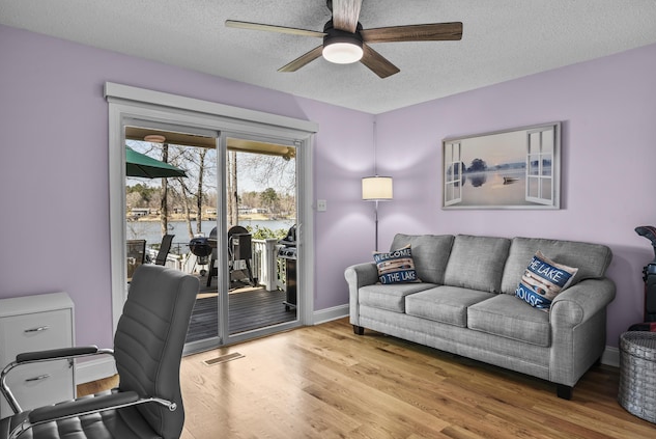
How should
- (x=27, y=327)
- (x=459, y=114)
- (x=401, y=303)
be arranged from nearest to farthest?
(x=27, y=327) → (x=401, y=303) → (x=459, y=114)

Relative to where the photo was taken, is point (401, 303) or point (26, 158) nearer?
point (26, 158)

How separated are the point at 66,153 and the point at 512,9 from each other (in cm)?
320

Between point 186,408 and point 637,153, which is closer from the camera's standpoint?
point 186,408

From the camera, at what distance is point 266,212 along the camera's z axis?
4.12 m

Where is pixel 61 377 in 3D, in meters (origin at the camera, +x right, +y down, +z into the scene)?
(-1.66, 0.98, 2.44)

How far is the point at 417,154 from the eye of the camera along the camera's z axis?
4.61 metres

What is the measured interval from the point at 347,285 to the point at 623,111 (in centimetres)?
318

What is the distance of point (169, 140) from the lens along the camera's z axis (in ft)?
11.4

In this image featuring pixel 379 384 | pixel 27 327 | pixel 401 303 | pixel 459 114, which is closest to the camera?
pixel 27 327

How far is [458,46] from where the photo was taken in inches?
118

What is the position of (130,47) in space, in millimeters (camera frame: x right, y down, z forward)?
(-1506, -1309, 3000)

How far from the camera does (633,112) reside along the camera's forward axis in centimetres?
309

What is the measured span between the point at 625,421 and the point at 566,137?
2240 mm

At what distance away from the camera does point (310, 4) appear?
240 cm

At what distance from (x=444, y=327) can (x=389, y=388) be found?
0.76 metres

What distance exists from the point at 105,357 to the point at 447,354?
9.24 feet

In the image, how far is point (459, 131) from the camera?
13.8ft

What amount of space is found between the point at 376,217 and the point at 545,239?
6.80ft

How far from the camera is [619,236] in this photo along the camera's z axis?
3174 millimetres

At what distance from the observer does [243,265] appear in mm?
3951

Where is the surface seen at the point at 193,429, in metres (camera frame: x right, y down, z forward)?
(-0.78, 1.22, 2.29)

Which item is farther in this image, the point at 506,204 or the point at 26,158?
the point at 506,204
